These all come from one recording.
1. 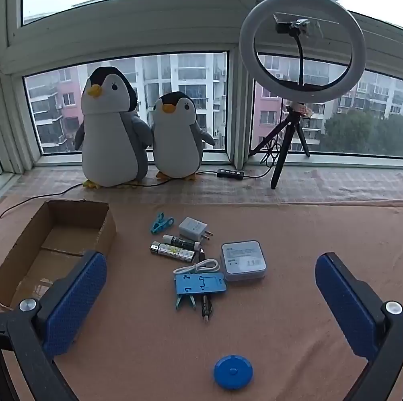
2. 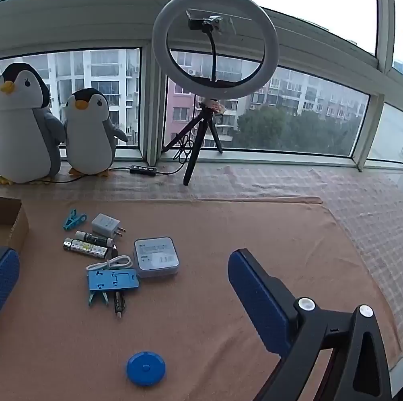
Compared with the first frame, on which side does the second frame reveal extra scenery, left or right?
right
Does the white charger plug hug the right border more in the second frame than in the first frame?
no
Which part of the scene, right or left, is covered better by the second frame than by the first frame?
right
